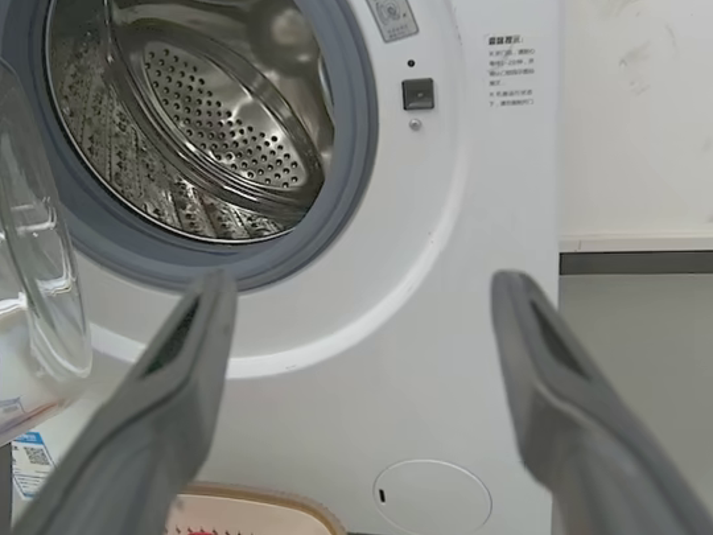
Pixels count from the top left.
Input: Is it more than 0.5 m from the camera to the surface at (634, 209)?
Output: Yep.
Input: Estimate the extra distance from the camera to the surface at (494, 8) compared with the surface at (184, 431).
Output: Around 0.320 m.
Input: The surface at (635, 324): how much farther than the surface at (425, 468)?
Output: Around 0.379 m.
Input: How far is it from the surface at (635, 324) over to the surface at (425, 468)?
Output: Around 0.533 m.
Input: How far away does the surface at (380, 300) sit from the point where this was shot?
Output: Around 0.550 m.
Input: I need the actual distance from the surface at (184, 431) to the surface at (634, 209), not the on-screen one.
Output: Around 1.099 m.
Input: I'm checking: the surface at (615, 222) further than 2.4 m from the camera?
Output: Nope.
